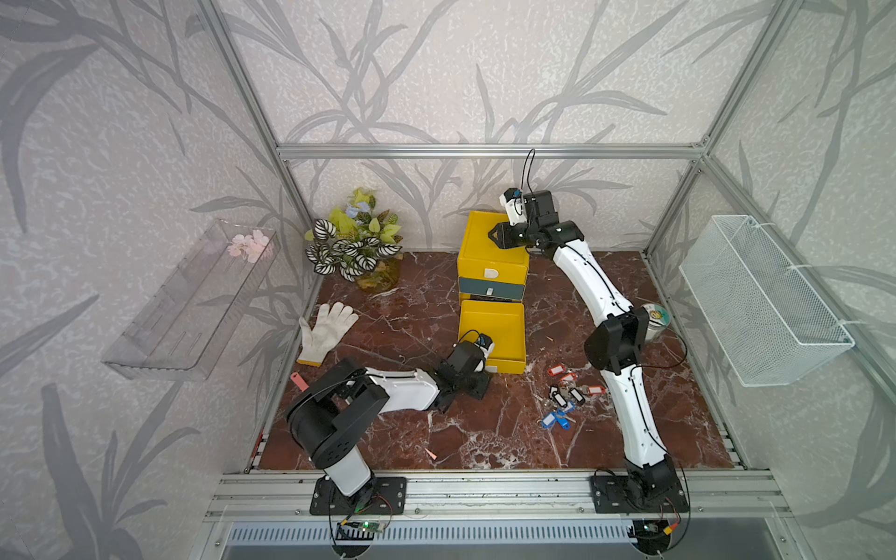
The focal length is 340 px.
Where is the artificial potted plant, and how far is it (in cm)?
(360, 242), 88.1 cm
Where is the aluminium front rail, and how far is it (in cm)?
(712, 496), 76.4 cm
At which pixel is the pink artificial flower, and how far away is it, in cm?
(252, 246), 78.3 cm
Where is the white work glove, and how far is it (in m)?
(333, 322), 1.034 m
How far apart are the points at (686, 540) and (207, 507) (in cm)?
100.6
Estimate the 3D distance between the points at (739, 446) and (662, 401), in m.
0.21
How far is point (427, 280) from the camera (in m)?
1.15
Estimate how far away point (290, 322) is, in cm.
106.6
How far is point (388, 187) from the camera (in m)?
1.07
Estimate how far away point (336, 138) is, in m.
0.95
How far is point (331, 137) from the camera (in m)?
0.95
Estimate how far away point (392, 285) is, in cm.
113.0
